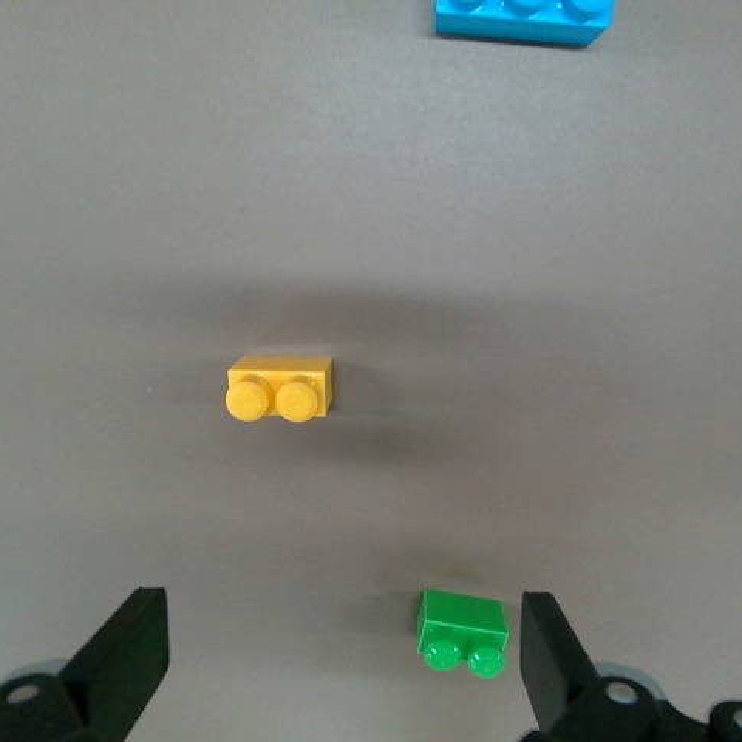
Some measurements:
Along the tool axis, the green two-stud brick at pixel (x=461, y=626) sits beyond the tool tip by 26 centimetres.
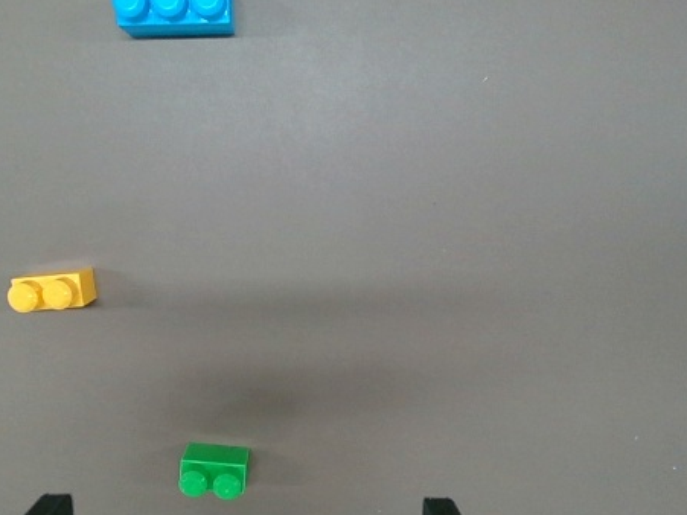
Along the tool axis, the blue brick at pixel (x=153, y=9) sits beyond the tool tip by 34 centimetres.
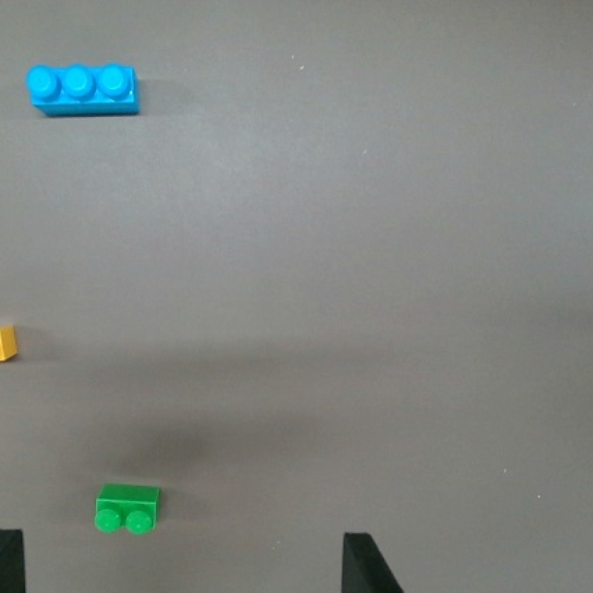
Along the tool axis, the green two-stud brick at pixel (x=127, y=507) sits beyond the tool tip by 39 centimetres.
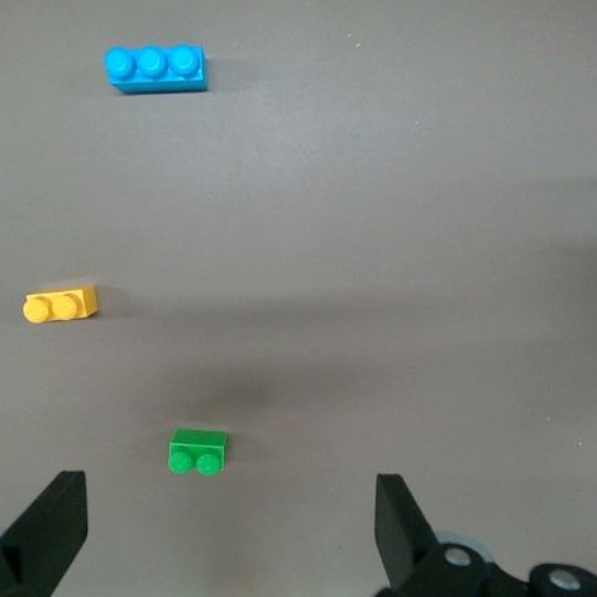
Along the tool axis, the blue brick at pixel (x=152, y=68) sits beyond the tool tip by 33 centimetres.
